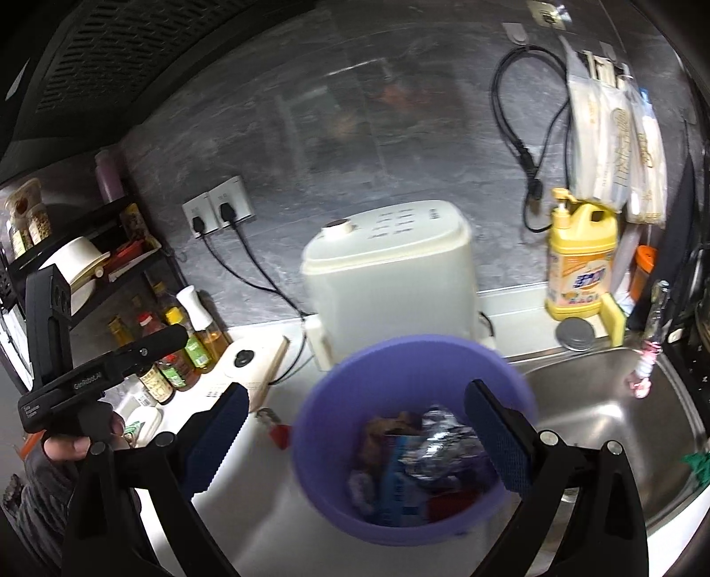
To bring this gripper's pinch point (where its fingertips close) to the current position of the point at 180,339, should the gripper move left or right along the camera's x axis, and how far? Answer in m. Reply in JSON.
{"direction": "left", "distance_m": 0.129}

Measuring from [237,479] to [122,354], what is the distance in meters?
0.326

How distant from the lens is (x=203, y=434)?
0.071 m

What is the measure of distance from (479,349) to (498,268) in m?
0.303

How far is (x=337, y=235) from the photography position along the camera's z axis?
326 mm

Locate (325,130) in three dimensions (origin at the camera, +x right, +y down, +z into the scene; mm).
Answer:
(-48, -287, 385)

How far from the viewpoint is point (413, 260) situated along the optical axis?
244mm

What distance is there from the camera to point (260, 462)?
361 mm

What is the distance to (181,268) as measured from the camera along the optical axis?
59.4 cm

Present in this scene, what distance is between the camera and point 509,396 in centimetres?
18.6

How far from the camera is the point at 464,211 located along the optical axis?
42.0 centimetres

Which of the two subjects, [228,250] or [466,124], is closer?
[466,124]

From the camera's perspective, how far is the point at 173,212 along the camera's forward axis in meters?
0.510

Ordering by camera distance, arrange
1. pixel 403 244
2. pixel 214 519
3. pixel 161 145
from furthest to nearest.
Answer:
pixel 161 145, pixel 214 519, pixel 403 244

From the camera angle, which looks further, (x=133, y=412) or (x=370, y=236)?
(x=133, y=412)

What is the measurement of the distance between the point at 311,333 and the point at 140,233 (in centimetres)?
52.7

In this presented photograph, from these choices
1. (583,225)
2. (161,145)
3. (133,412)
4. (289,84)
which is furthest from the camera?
(133,412)

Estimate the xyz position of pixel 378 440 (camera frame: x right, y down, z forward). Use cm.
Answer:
(2.4, 14.3, 26.1)

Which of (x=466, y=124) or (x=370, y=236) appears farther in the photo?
(x=466, y=124)

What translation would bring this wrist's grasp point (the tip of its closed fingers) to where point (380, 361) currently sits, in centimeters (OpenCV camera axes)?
(2.5, 2.2, 14.5)

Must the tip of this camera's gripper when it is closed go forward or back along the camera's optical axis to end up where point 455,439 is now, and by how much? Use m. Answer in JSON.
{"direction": "forward", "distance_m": 0.069}

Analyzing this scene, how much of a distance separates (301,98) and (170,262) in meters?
0.495

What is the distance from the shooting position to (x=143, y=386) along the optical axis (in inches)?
20.48

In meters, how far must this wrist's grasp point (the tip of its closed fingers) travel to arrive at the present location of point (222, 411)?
0.066

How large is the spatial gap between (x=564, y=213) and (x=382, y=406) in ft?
1.309

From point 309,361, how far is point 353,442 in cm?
29.5

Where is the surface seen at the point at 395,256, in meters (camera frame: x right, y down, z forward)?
(0.037, -0.044, 0.249)
